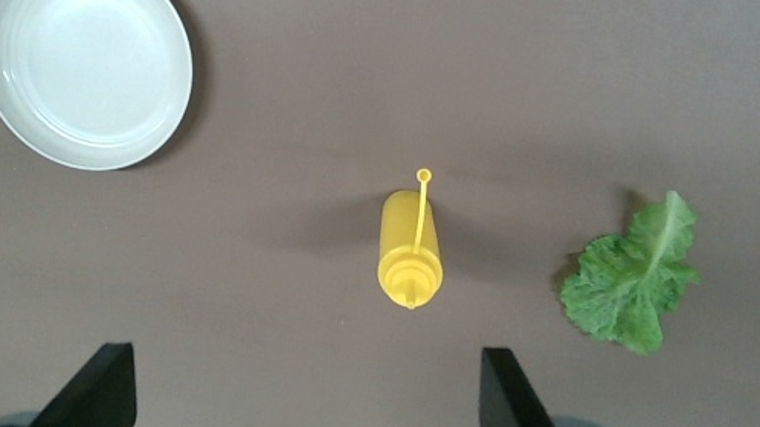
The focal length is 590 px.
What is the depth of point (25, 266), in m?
0.612
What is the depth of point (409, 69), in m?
0.539
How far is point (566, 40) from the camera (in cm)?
52.5
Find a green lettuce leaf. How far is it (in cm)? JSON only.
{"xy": [634, 275], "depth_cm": 54.9}
